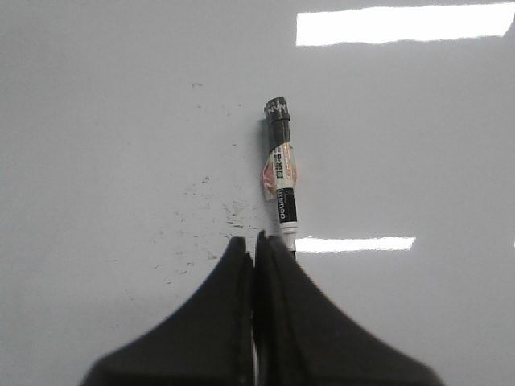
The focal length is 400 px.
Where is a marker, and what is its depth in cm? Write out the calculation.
Position in the image: (279, 173)
Endpoints: (277, 97), (281, 230)
Size in pixels = sqrt((281 - 277)^2 + (230 - 97)^2) = 133 px
True size: about 11.1 cm
Depth = focal length * true size / size in pixels = 400 * 11.1 / 133 = 33.4 cm
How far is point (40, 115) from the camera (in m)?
0.36
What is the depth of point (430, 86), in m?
0.37
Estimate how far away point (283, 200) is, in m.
0.32
